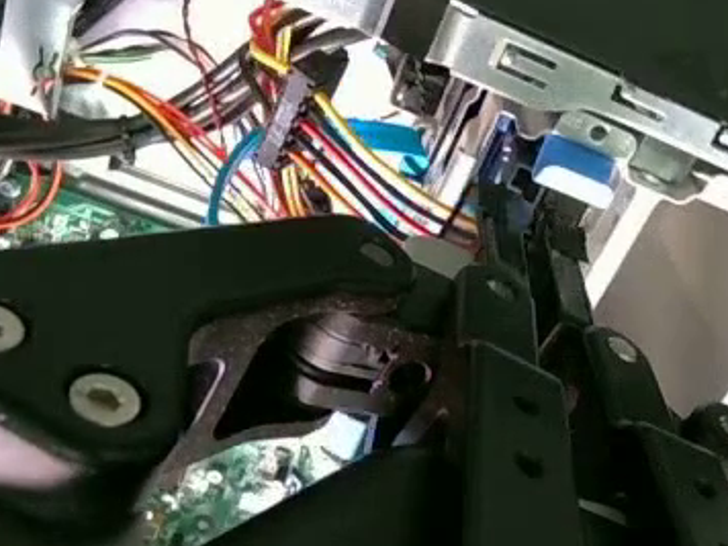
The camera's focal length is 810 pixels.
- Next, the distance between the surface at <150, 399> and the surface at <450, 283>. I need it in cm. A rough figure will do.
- 6 centimetres
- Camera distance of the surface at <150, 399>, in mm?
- 74 millimetres
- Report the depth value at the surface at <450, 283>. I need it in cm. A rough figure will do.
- 12 centimetres
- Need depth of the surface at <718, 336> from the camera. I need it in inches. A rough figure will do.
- 9 inches
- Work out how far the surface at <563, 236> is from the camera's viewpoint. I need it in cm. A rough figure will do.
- 16 centimetres
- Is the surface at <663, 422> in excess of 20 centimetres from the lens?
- no
